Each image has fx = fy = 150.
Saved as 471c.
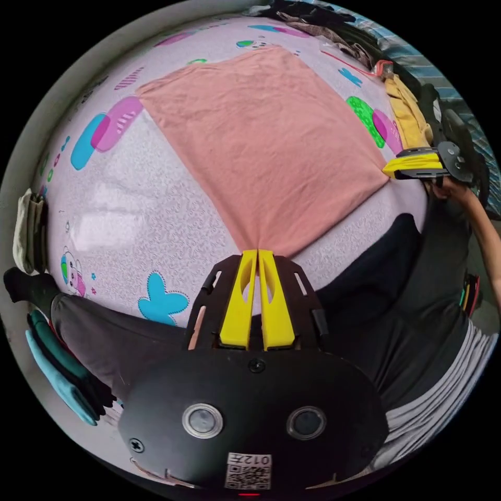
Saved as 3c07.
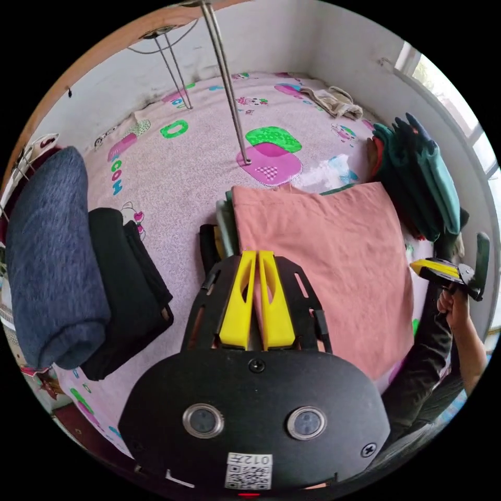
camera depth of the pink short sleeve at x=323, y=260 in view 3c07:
0.22 meters.
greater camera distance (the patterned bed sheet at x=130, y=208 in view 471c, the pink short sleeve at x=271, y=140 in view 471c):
The patterned bed sheet.
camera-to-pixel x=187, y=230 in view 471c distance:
0.19 meters.
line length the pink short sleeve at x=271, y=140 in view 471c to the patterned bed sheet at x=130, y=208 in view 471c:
0.23 meters.
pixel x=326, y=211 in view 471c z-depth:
0.17 meters.
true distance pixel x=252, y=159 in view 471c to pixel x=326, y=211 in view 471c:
0.11 meters.
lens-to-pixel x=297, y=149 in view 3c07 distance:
0.36 meters.
